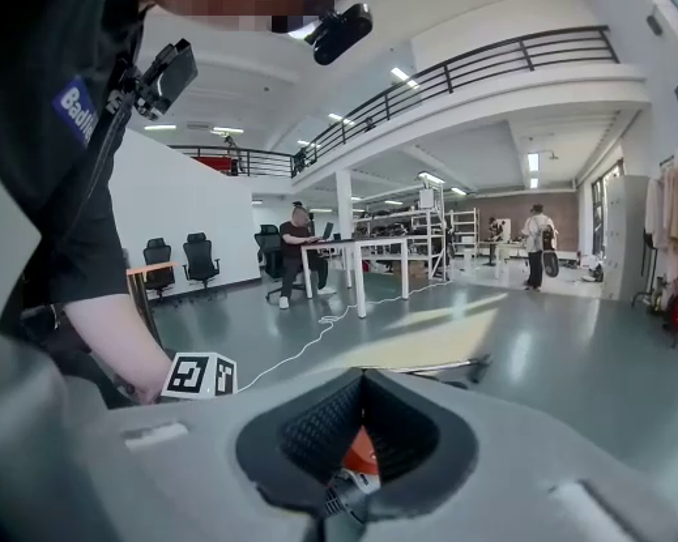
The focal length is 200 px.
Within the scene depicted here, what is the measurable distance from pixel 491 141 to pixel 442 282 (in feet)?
10.520

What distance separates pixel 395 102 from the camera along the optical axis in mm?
3029

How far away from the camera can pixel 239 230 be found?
3.899m

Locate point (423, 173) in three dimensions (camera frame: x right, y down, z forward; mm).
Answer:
(1944, -2321, 4082)

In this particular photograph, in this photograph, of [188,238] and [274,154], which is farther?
[274,154]

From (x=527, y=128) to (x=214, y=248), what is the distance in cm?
594.9

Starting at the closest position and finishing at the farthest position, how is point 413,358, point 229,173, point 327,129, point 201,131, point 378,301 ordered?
point 413,358 < point 378,301 < point 327,129 < point 229,173 < point 201,131

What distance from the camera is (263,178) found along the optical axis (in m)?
5.220

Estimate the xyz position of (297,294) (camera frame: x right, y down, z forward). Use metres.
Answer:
(-0.626, 0.350, 2.944)

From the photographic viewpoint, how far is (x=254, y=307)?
248.6 centimetres

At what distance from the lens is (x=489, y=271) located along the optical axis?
13.852 feet

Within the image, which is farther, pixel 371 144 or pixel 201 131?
pixel 201 131

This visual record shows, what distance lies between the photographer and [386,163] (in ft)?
14.546

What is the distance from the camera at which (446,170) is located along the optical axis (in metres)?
4.232

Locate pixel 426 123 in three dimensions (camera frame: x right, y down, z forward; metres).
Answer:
(1.271, -2.271, 2.409)

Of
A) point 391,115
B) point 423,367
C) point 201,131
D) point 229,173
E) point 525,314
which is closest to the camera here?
point 423,367

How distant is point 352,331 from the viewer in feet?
5.205

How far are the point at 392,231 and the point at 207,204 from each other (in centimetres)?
360.3

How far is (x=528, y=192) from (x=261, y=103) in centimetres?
930.8

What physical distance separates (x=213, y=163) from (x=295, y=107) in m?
2.990

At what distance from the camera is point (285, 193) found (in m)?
5.713

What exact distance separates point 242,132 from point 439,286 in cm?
852.2
